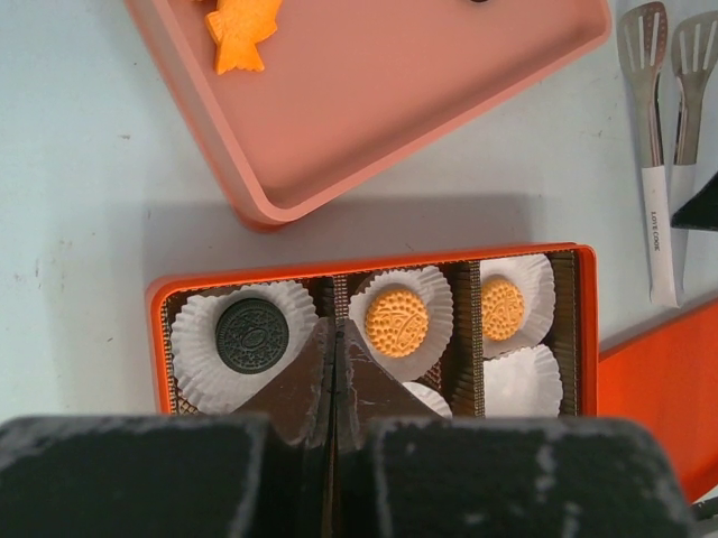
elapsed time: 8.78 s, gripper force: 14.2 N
- I'm trying to figure out how much farther back pixel (546, 222) is than the point located at (250, 334). Any idea, in cm?
= 13.8
- How far does the camera sit from pixel (108, 205), in cm?
= 26.9
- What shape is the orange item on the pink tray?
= Like a fish
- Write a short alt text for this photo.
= A gripper reaches over a box of mooncake-like cookies in white paper cups.
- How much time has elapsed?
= The elapsed time is 8.78 s.
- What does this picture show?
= A robot gripper is above an orange-red box holding dark and golden round cookies in white paper cups, with a pink tray and two slotted utensils nearby.
